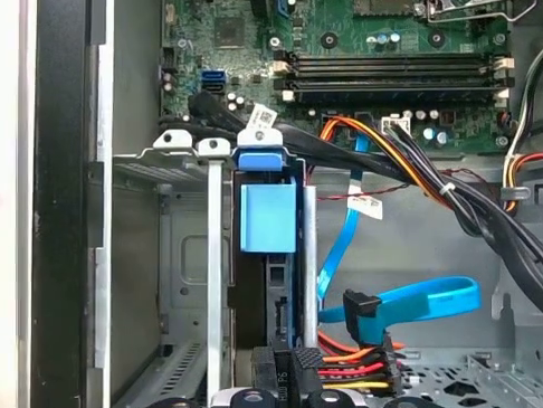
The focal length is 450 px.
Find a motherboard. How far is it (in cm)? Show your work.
Position in the image: (298, 19)
Edge pixels: (163, 40), (508, 40)
Span in the image = 508 − 163 = 345 px
Actual span ≈ 24.3 cm
Depth = focal length × actual span / span in the image = 450 × 24.3 / 345 = 31.7 cm
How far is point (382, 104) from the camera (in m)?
0.30
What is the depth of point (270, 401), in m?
0.11
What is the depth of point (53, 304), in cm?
15.8
